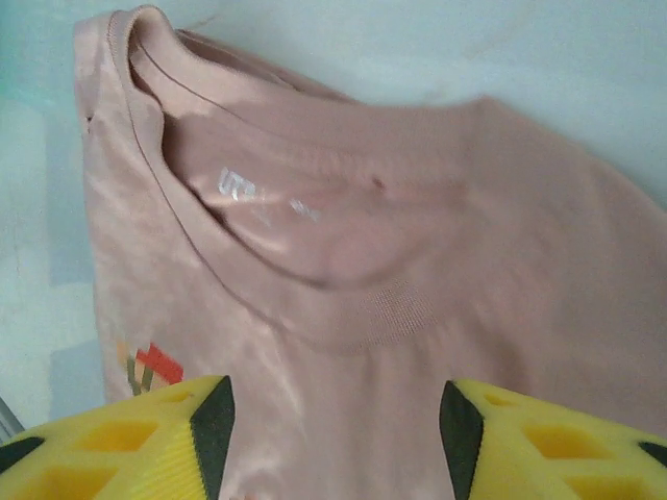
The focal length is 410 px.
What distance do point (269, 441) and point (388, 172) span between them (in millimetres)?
134

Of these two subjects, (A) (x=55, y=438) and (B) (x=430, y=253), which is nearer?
(A) (x=55, y=438)

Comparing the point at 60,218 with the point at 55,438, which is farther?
the point at 60,218

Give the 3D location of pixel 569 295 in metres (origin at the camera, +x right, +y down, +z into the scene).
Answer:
(0.072, 0.014, 0.123)

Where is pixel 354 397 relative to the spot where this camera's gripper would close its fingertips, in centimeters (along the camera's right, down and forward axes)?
(0.8, 2.4, 6.5)

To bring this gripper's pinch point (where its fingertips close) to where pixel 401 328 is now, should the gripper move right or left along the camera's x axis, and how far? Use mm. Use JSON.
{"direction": "right", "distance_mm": 24}

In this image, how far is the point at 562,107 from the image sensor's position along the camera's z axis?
0.387 ft

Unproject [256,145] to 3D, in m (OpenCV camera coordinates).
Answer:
(-0.030, -0.042, 0.166)

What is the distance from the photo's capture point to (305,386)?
17.3 centimetres

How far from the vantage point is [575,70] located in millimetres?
115

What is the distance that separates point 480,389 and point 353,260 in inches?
3.19

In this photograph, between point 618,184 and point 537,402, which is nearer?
point 537,402

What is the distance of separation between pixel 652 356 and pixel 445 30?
116 millimetres

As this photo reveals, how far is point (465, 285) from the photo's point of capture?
0.462 ft

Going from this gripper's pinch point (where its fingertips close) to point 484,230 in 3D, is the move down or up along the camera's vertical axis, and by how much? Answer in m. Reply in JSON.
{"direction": "up", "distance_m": 0.040}

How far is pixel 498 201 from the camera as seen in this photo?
0.131 m

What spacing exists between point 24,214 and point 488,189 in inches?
16.06

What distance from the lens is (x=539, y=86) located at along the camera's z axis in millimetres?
121

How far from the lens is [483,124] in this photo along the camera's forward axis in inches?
5.16

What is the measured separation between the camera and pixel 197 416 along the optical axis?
0.253 ft

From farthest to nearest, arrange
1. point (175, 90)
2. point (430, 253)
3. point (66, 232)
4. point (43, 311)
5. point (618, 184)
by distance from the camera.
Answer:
point (43, 311) → point (66, 232) → point (175, 90) → point (430, 253) → point (618, 184)

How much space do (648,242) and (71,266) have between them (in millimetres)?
366

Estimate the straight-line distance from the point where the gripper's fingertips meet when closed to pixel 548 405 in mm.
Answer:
43

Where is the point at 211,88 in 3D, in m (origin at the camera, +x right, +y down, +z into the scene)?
(-0.050, -0.067, 0.169)

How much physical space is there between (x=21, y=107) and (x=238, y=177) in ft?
0.965

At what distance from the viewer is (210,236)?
188mm

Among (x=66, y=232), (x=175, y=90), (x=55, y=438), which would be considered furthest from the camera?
(x=66, y=232)
